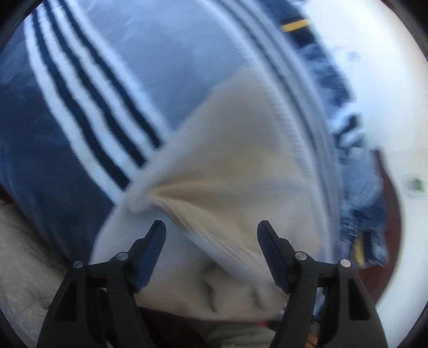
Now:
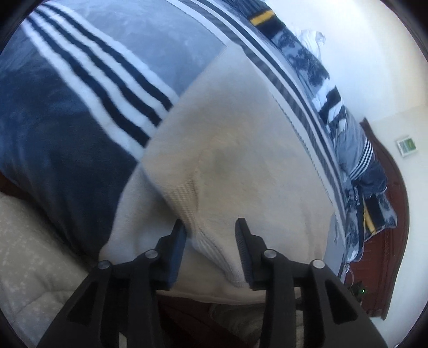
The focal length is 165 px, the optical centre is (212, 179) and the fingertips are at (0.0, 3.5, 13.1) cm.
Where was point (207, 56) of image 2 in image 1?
[215, 70]
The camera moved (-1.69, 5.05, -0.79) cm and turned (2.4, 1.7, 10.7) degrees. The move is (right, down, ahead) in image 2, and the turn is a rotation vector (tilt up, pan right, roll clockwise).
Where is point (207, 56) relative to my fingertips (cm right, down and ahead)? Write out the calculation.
In image 1: (215, 70)
Lens distortion: too large to triangulate
Depth by eye ≈ 20.3 cm
Right of the camera ≈ -0.8 cm
Down from the camera ≈ -19.0 cm
From the fingertips = (right, down, depth) - fingertips = (-0.8, -19.0, 20.3) - (0.0, 3.5, 13.1) = (-0.8, -22.5, 7.2) cm
Would closing now pinch that exact spot? no
